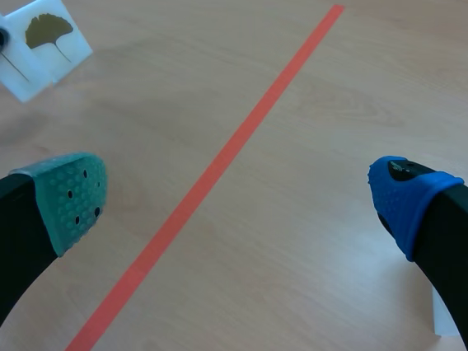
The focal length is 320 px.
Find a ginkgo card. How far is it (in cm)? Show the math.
Location: (43, 23)
Edge pixels: (30, 49), (73, 22)
Span in pixels = sqrt((73 - 30)**2 + (49 - 22)**2) = 51 px
Physical span ~ 7.0 cm
Distance = focal length * physical span / span in pixels = 320 * 7.0 / 51 = 43.9 cm
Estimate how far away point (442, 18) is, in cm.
48.9
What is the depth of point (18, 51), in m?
0.41
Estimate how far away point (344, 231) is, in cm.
32.3
